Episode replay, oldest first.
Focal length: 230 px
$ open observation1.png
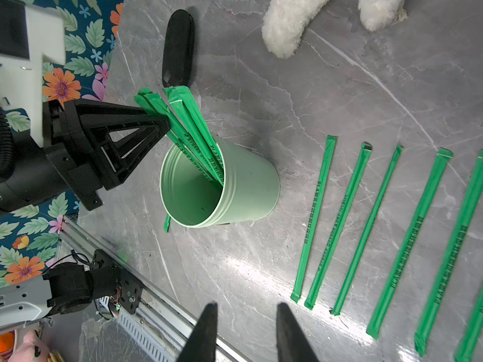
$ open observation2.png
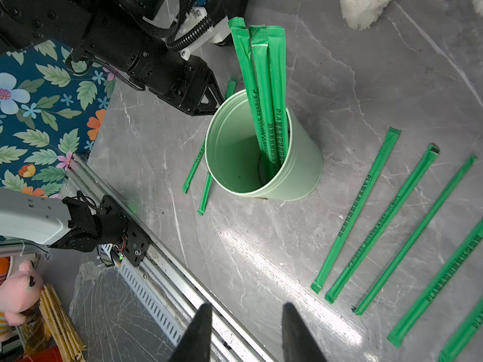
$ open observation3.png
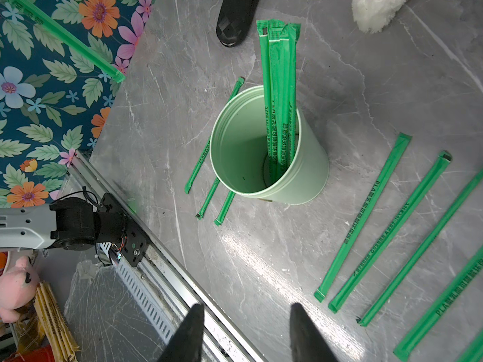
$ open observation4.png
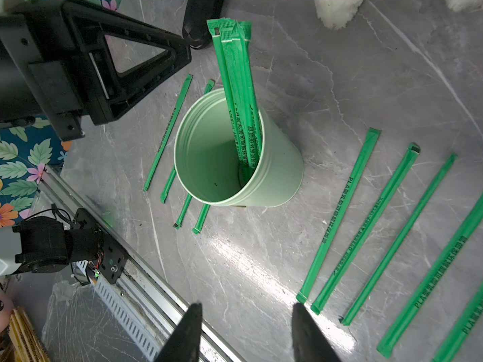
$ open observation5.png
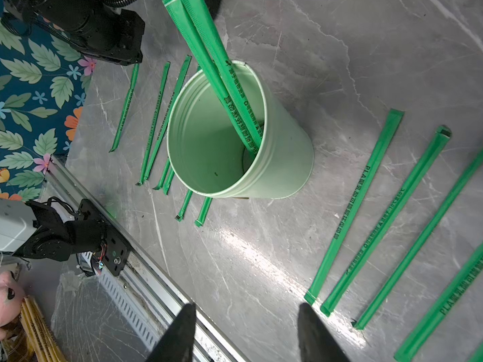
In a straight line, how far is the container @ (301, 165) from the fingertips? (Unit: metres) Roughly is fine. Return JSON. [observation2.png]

{"value_m": 0.19}

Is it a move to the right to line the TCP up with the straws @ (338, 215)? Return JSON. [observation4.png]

{"value": true}

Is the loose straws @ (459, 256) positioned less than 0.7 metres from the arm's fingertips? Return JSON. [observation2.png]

{"value": true}

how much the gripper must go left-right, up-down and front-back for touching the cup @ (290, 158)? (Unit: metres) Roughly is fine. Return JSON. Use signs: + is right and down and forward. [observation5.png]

{"right_m": 0.05, "down_m": -0.01, "forward_m": 0.15}

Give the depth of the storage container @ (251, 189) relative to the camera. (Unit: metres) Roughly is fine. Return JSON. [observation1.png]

{"value_m": 0.29}

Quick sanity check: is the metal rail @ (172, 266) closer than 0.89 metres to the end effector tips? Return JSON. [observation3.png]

{"value": true}

